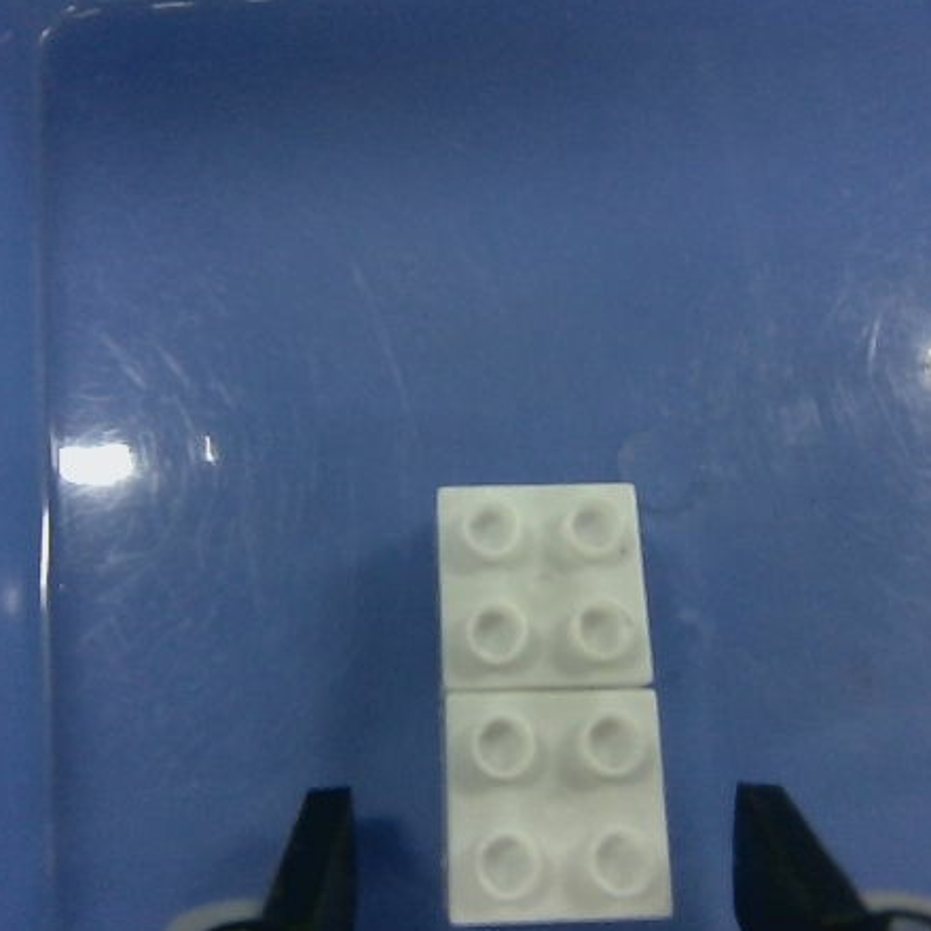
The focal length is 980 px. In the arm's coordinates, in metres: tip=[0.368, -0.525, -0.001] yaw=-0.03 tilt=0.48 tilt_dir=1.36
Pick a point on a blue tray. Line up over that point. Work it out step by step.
Blue tray: at (208, 269)
Spot straight below the gripper: (542, 836)
Error right in the image ≈ -0.060 m
Error up in the image ≈ 0.102 m
Image right, in the arm's axes = (cos(yaw), sin(yaw)) = (cos(-0.03), sin(-0.03)) = (1.000, -0.030)
Image up, in the arm's axes = (-sin(yaw), cos(yaw)) = (0.030, 1.000)
Move = error right × image right + error up × image up = -0.060 × (1.000, -0.030) + 0.102 × (0.030, 1.000) = (-0.057, 0.104) m
Goal = tip + move = (0.368, -0.525) + (-0.057, 0.104) = (0.311, -0.421) m
Length of the move = √((-0.057)² + 0.104²) = 0.119 m
Lined up before the move (within 0.02 m)? 0.119 ≥ 0.02, so no
